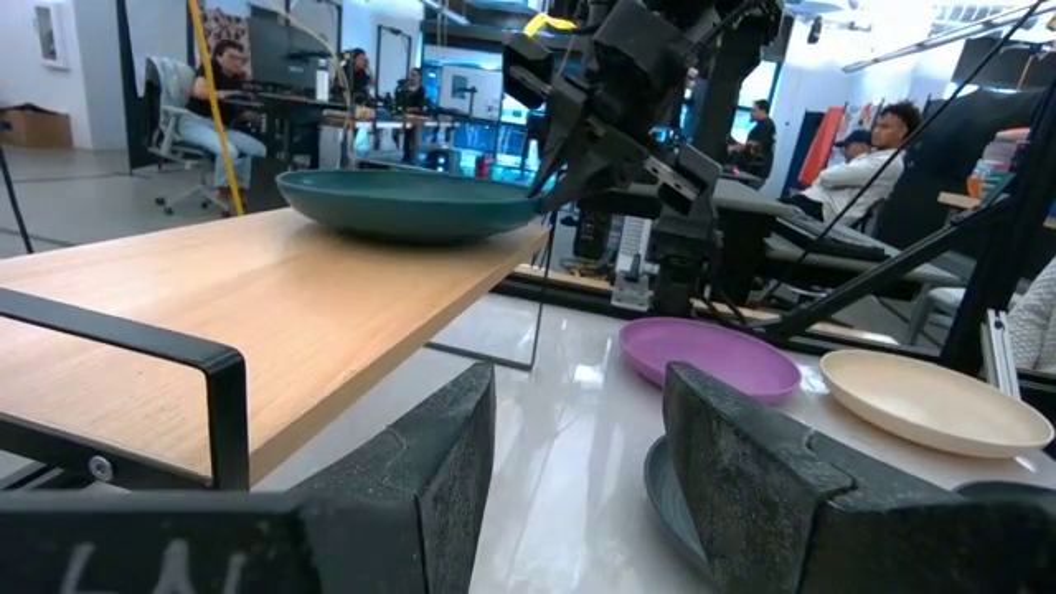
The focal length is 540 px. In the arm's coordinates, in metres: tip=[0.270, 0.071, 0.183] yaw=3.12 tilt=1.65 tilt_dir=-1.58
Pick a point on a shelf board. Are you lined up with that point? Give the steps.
Shelf board: at (355, 284)
Spot straight below the gripper: (552, 587)
Offset right in the image ≈ -0.103 m
Offset up in the image ≈ 0.180 m
Image right, in the arm's axes = (cos(yaw), sin(yaw)) = (cos(3.12), sin(3.12)) = (-1.000, 0.022)
Image up, in the arm's axes = (-sin(yaw), cos(yaw)) = (-0.022, -1.000)
Move = offset right · image right + offset up · image up = -0.103 · (-1.000, 0.022) + 0.180 · (-0.022, -1.000) = (0.099, -0.182) m
New position = tip + move = (0.270, 0.071) + (0.099, -0.182) = (0.369, -0.111) m
Distance to move = √(0.099² + (-0.182)²) = 0.207 m
Lined up (within 0.02 m)? 0.207 ≥ 0.02, so no
